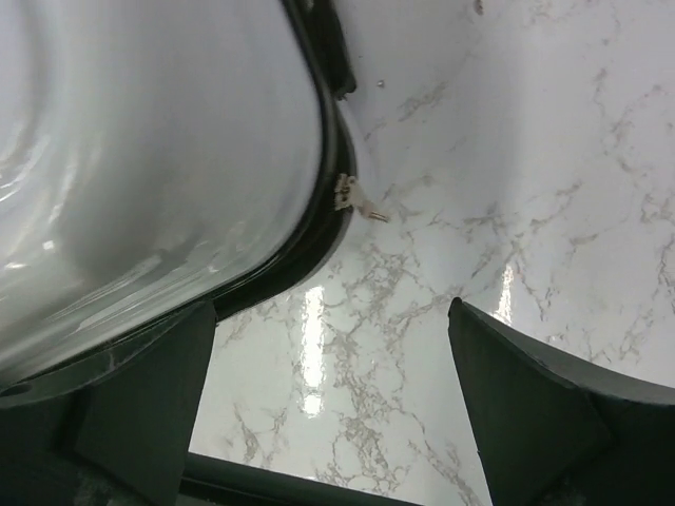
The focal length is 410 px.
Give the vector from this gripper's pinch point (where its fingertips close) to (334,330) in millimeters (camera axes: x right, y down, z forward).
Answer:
(1, 39, 170)

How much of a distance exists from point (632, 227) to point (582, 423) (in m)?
0.240

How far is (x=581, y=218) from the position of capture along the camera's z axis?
0.865 ft

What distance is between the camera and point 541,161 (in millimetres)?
269

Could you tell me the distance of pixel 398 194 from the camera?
298 mm

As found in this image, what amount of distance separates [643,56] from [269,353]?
328 mm

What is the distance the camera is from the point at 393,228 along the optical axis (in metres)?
0.301

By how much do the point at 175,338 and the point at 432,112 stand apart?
24.1 cm

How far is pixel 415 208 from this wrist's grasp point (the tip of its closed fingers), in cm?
16.7

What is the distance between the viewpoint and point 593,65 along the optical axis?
25.7 cm

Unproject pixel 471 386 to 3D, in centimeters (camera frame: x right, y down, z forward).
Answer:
(4.2, 4.1, 12.6)

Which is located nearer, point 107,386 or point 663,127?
point 107,386

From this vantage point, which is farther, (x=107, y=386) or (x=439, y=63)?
(x=439, y=63)

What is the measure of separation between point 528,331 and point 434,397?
0.269 ft

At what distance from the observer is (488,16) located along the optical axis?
274 mm

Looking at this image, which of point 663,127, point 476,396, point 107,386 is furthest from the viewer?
point 663,127

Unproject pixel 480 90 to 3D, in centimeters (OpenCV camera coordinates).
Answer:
(9.8, -11.1, 27.8)

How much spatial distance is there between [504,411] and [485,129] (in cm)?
22.4

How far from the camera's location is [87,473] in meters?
0.074

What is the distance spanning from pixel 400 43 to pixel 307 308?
0.207 m

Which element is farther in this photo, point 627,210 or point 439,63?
point 439,63

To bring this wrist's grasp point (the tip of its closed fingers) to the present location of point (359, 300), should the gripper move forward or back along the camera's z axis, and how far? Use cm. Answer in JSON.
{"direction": "forward", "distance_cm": 16.3}

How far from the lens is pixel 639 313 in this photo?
0.842 feet

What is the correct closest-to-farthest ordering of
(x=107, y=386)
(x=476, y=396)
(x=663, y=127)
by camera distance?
(x=107, y=386)
(x=476, y=396)
(x=663, y=127)

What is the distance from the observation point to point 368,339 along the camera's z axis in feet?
1.023

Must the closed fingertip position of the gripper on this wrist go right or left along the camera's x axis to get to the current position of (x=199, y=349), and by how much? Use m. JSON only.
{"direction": "left", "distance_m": 0.042}

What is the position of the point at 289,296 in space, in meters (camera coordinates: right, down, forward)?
(-0.037, 0.034, 0.329)
